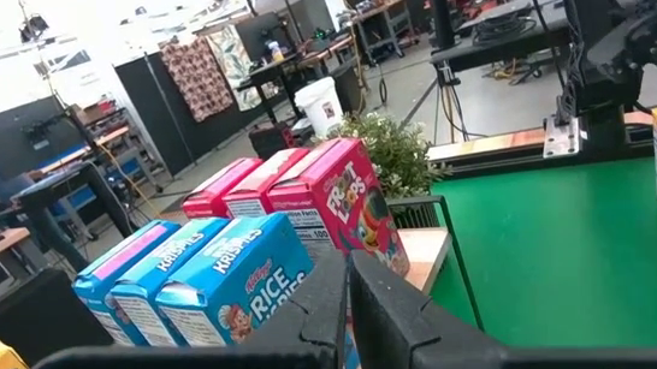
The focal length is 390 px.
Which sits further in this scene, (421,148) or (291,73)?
(291,73)

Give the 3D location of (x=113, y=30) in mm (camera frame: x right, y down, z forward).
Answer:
(-2663, -1908, 4754)

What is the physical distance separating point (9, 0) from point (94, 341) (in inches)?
149.40

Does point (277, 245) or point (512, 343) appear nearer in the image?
point (277, 245)

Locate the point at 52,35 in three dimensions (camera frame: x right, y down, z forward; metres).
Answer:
(-3.085, -1.667, 4.244)

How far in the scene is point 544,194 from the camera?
606mm

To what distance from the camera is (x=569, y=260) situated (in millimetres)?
471

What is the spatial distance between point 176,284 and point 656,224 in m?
0.54

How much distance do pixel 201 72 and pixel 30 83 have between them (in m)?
2.08

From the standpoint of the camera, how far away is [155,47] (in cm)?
510.4

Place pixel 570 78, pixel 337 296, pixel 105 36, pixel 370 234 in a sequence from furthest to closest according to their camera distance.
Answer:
pixel 105 36 > pixel 570 78 > pixel 370 234 > pixel 337 296

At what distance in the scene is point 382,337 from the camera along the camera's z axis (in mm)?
72

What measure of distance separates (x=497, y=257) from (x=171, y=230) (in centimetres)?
42.3

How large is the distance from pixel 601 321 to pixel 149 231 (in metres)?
0.42

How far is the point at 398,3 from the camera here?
18.479 ft

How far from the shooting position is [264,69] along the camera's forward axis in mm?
4337

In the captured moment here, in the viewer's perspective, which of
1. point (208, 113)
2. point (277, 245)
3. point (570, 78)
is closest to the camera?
point (277, 245)

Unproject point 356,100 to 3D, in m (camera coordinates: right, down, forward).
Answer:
(0.328, -0.990, 4.666)

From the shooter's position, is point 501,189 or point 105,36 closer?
point 501,189

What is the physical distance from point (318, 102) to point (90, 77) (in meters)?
2.81

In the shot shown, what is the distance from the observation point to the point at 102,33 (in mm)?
4668

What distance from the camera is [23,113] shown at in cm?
264.5

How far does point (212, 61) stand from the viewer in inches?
220.70
